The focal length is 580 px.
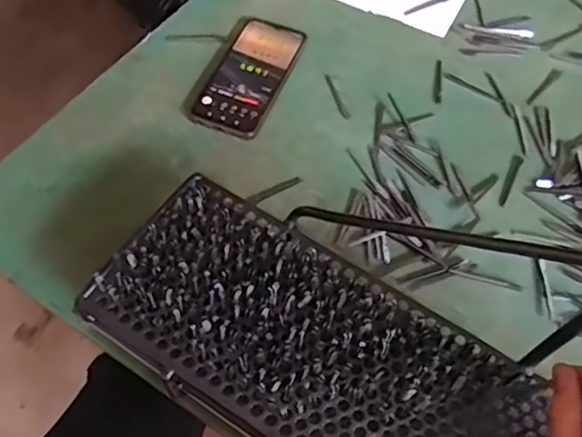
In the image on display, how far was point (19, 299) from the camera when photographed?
3.767ft

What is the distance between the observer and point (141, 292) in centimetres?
42.9

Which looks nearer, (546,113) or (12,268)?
(12,268)

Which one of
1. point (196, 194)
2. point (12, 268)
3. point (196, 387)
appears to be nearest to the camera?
point (196, 387)

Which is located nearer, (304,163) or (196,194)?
(196,194)

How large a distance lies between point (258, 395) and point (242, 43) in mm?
419

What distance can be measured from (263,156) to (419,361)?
0.276 metres

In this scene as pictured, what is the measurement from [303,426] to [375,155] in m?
0.299

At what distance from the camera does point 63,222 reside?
55.0 cm

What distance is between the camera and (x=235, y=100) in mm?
616

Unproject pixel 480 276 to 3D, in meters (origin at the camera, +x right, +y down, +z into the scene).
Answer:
(0.172, 0.053, 0.522)

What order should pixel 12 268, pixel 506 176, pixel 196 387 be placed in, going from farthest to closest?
pixel 506 176 → pixel 12 268 → pixel 196 387

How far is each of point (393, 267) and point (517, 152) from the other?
19.3 cm

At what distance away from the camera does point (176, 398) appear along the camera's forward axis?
1.459 ft

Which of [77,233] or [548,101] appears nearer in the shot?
[77,233]

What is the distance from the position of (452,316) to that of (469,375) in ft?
0.352

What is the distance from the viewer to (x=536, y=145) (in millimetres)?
601

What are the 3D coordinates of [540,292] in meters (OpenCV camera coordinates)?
(0.222, 0.066, 0.512)

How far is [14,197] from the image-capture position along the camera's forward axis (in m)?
0.561

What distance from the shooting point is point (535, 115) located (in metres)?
0.624

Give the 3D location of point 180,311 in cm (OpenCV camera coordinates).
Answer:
(-8.0, 6.7, 42.4)

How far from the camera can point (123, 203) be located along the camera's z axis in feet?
1.843

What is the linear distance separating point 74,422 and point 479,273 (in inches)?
15.54
